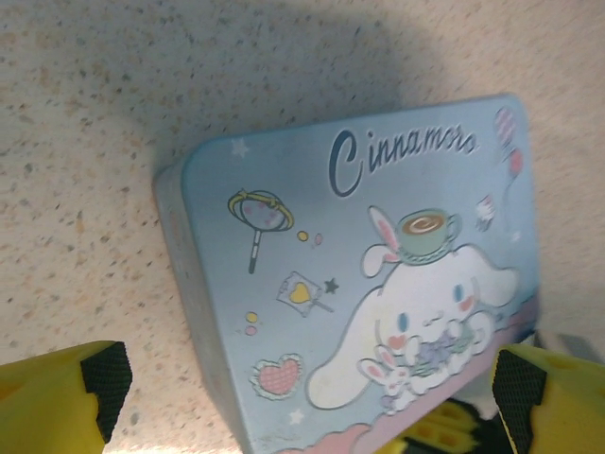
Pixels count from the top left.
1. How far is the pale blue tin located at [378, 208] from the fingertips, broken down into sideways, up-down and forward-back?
Right: 1.0 in / up: 0.6 in / forward: 2.4 in.
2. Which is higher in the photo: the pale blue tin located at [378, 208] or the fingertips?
The pale blue tin located at [378, 208].
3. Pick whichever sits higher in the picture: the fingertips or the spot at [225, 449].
The fingertips.
